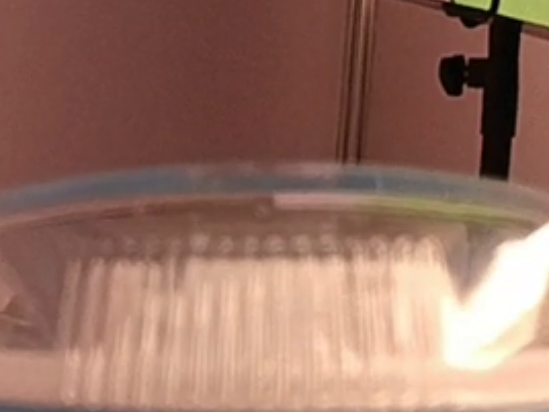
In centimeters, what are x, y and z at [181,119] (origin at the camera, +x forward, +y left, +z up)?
(80.4, 10.9, 10.0)

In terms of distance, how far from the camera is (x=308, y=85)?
938 millimetres

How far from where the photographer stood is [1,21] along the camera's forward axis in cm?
63.5

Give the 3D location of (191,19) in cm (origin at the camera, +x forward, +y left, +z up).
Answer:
(79.1, 9.8, 21.7)

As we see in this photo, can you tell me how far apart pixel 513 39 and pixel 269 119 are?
0.526 meters

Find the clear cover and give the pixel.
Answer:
[271, 296]

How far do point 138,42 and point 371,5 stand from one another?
1.279 ft

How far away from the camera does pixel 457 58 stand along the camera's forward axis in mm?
423

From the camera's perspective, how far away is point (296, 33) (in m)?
0.908

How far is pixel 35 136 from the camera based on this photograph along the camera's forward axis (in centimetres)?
68.4

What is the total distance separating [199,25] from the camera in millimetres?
798

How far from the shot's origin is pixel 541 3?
1.075 feet

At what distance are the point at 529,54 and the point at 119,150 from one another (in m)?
0.504

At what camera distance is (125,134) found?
757mm
